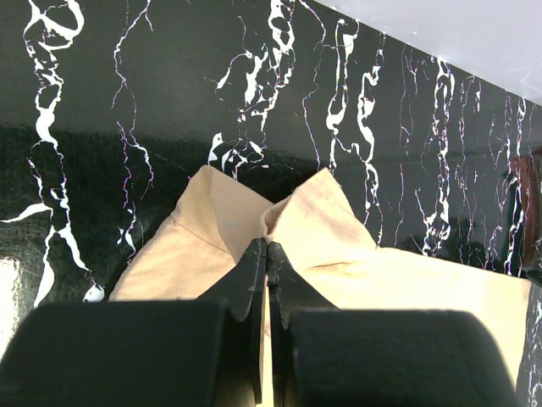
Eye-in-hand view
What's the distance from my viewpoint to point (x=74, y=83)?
193 mm
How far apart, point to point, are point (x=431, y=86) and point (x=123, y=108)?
338 mm
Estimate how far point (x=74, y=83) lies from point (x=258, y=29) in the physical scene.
140 mm
